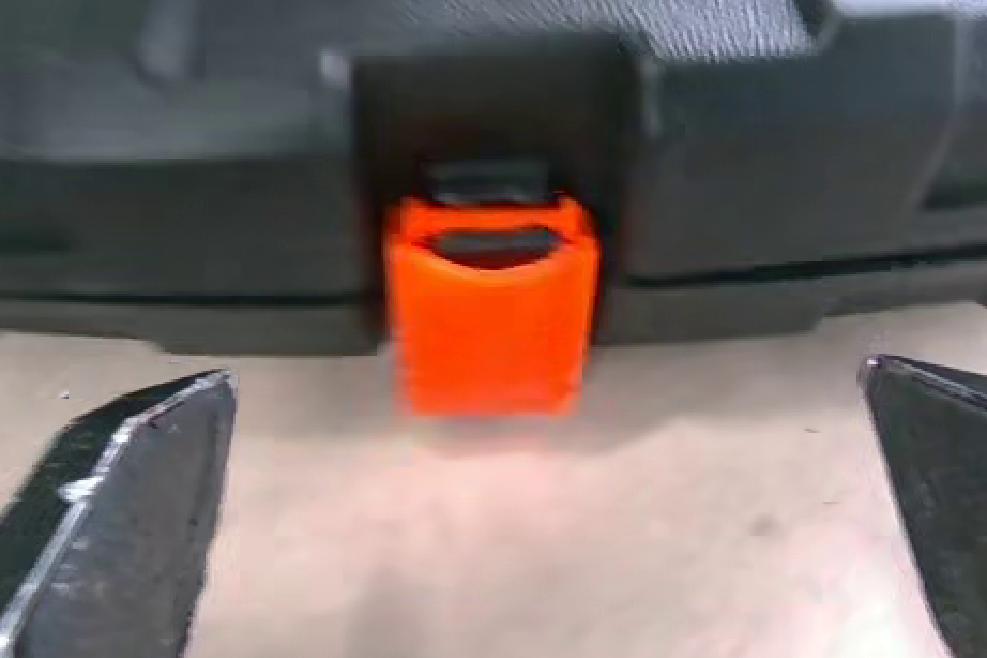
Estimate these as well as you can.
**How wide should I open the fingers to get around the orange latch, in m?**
0.028

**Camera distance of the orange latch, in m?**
0.109

